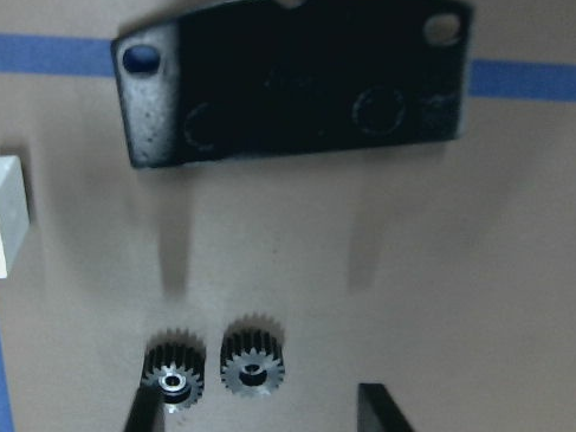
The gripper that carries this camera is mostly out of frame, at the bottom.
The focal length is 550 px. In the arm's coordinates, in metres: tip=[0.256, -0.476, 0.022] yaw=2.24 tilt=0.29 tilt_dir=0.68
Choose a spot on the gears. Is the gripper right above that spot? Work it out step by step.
Gears: pixel (252, 361)
Spot straight below the gripper: (254, 362)
Offset right in the picture ~ -0.001 m
Offset up in the picture ~ 0.001 m
Picture right, in the arm's axes = (cos(yaw), sin(yaw)) = (cos(2.24), sin(2.24)) = (-0.620, 0.784)
Picture up, in the arm's axes = (-sin(yaw), cos(yaw)) = (-0.784, -0.620)
Move = offset right * picture right + offset up * picture up = -0.001 * (-0.620, 0.784) + 0.001 * (-0.784, -0.620) = (0.000, -0.001) m
Goal = tip + move = (0.256, -0.476) + (0.000, -0.001) = (0.256, -0.477) m
Length of the move = sqrt(0.000**2 + (-0.001)**2) = 0.001 m
Lined up (within 0.02 m)? 0.001 < 0.02, so yes
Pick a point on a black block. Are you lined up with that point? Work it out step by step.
Black block: pixel (296, 78)
Spot straight below the gripper: (254, 362)
Offset right in the picture ~ 0.010 m
Offset up in the picture ~ 0.093 m
Picture right, in the arm's axes = (cos(yaw), sin(yaw)) = (cos(2.24), sin(2.24)) = (-0.620, 0.784)
Picture up, in the arm's axes = (-sin(yaw), cos(yaw)) = (-0.784, -0.620)
Move = offset right * picture right + offset up * picture up = 0.010 * (-0.620, 0.784) + 0.093 * (-0.784, -0.620) = (-0.079, -0.050) m
Goal = tip + move = (0.256, -0.476) + (-0.079, -0.050) = (0.177, -0.526) m
Length of the move = sqrt((-0.079)**2 + (-0.050)**2) = 0.093 m
Lined up (within 0.02 m)? 0.093 >= 0.02, so no
